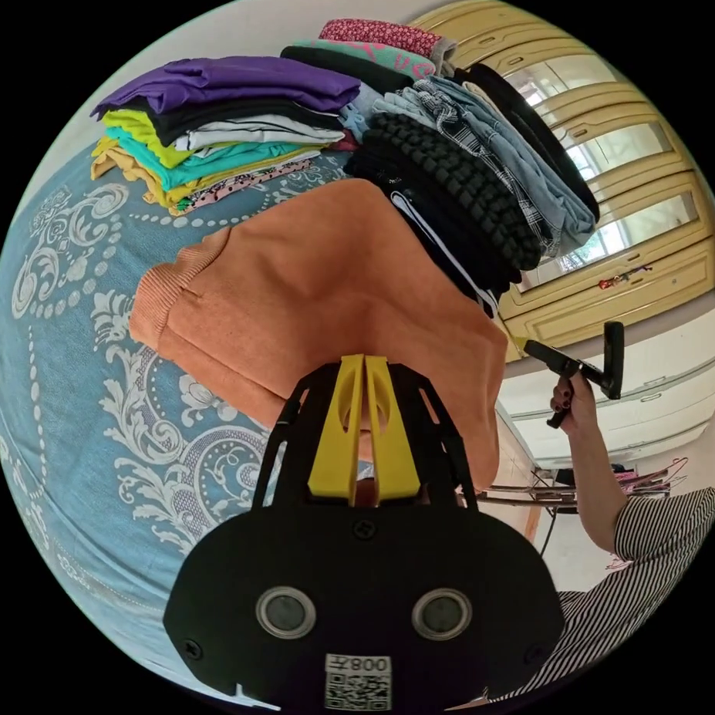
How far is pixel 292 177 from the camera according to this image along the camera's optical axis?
35.7 centimetres

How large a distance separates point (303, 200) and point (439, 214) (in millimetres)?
299

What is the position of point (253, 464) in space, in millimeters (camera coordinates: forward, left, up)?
(216, 121, -122)

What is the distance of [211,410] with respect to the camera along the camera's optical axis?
208mm

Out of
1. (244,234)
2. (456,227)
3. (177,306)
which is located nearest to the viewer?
(177,306)

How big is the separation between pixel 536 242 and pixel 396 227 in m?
0.28

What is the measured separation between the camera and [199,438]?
19.3cm

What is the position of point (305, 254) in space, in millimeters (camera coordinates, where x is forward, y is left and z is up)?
(209, 55, 106)

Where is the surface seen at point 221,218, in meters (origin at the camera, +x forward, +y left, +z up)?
(0.260, 0.211, 0.216)

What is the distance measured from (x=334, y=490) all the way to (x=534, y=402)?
234.7 centimetres

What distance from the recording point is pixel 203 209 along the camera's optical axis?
0.800 ft

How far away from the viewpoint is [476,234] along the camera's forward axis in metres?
0.35

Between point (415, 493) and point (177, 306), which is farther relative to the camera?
point (177, 306)

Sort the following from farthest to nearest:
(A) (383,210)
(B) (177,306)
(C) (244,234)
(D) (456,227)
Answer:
1. (D) (456,227)
2. (A) (383,210)
3. (C) (244,234)
4. (B) (177,306)

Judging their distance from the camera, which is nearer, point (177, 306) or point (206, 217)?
point (177, 306)

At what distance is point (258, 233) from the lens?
0.20m

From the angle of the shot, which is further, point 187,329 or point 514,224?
point 514,224

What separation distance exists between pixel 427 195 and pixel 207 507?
0.61m

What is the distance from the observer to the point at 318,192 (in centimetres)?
23.0

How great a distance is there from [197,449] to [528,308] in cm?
166.8

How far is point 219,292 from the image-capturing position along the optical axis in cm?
15.9

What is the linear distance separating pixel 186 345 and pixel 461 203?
0.48 meters

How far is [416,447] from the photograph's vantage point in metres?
0.07
